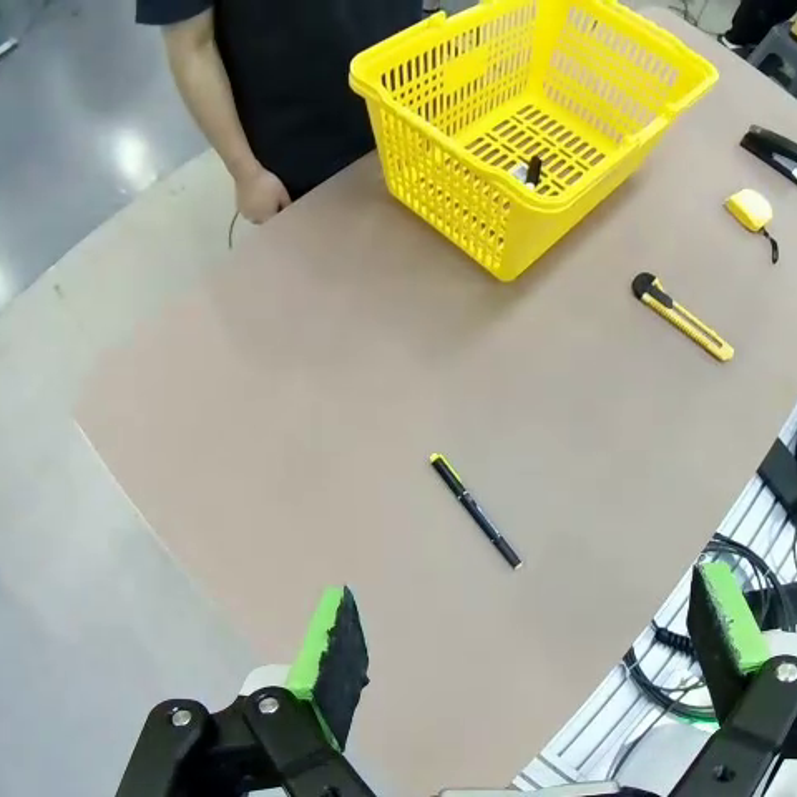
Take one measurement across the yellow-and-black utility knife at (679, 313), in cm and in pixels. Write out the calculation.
Physical span: about 14.6 cm
Opposite edges: (634, 278), (732, 356)
Apparent span = sqrt((732 - 634)^2 + (356 - 278)^2) = 125 px
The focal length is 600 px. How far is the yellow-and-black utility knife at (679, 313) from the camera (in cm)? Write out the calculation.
Depth = focal length * physical span / apparent span = 600 * 14.6 / 125 = 70.1 cm
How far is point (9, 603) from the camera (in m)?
1.142
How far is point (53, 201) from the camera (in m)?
1.628
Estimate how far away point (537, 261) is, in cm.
67.2
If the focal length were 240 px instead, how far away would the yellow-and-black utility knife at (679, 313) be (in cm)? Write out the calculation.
Depth = focal length * physical span / apparent span = 240 * 14.6 / 125 = 28.0 cm
